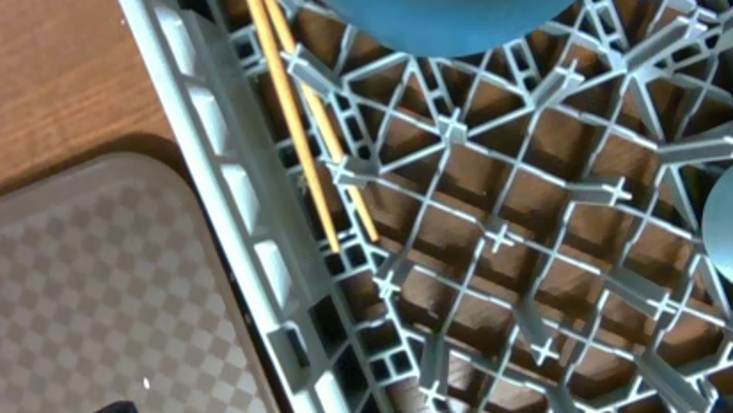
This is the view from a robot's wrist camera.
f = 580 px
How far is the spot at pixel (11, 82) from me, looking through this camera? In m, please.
The camera is 0.377 m from the spot at pixel (11, 82).
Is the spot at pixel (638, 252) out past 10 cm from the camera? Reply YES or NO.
YES
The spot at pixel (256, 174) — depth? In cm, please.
Approximately 30.0 cm.
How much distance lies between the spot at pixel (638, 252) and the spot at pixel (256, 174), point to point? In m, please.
Best guess: 0.217 m.
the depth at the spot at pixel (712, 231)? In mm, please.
I'd estimate 270 mm.
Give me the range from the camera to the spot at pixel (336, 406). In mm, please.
269 mm.
